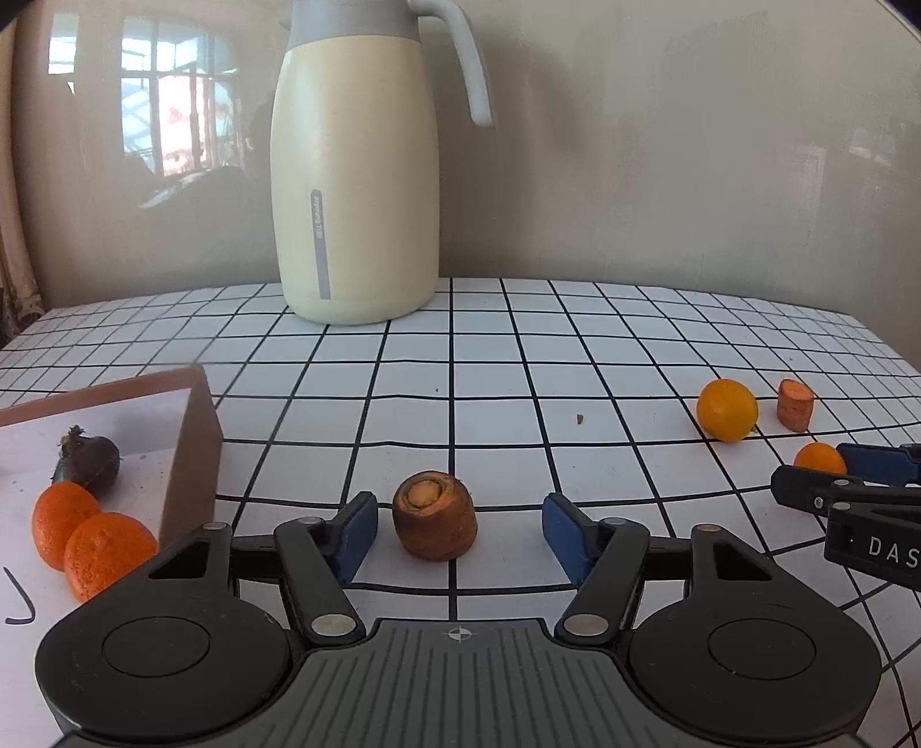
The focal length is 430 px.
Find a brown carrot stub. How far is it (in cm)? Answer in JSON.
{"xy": [436, 516], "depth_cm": 14.2}
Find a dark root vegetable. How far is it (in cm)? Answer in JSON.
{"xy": [92, 460], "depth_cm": 14.6}
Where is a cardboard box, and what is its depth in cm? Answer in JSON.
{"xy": [193, 454], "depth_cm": 15.0}
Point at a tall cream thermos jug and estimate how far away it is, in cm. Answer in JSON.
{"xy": [357, 172], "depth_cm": 25.2}
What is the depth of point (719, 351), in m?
0.299
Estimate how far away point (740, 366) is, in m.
0.281
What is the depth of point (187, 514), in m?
0.130
